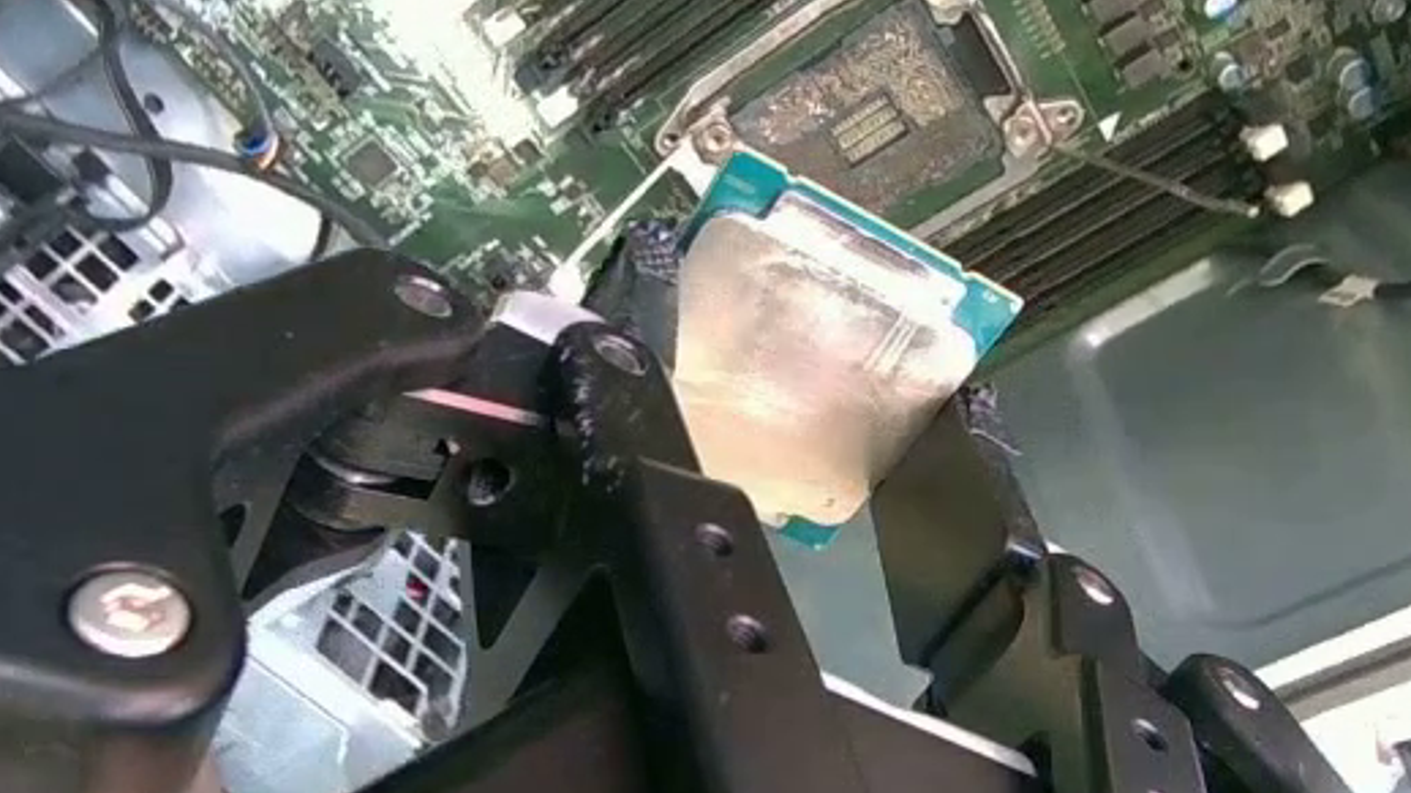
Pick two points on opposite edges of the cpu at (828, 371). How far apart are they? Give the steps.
Actual size ≈ 4.0 cm
Endpoints: (677, 286), (921, 424)
Size in the image = √((921 − 677)² + (424 − 286)²) = 280 px
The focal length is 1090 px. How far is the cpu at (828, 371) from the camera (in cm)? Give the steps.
Distance from the camera = focal length × actual size ÷ size in the image = 1090 × 4.0 ÷ 280 = 15.6 cm
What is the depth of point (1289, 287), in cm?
29.9
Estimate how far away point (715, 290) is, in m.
0.14
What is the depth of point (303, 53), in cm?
29.1
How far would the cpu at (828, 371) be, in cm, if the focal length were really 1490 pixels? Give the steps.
Distance from the camera = focal length × actual size ÷ size in the image = 1490 × 4.0 ÷ 280 = 21.3 cm
